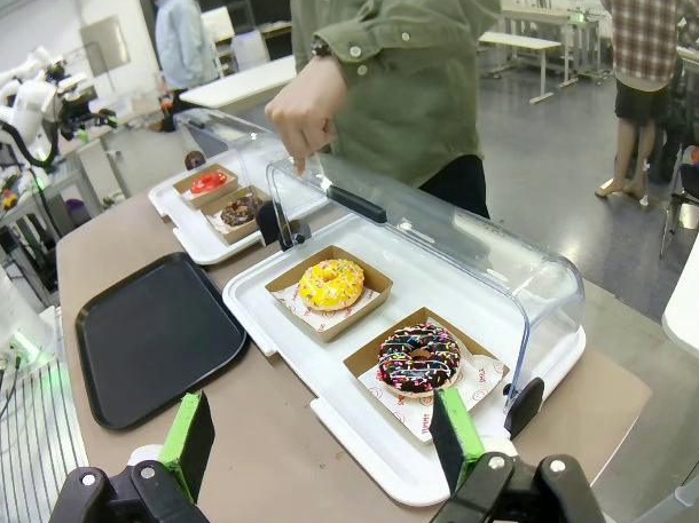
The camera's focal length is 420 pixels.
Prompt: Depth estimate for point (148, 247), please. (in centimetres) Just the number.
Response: 81.7

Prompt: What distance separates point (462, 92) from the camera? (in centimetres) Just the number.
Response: 67.2

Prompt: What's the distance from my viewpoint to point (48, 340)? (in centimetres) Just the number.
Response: 79.8

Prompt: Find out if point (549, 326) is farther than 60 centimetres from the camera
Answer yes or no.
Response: No.

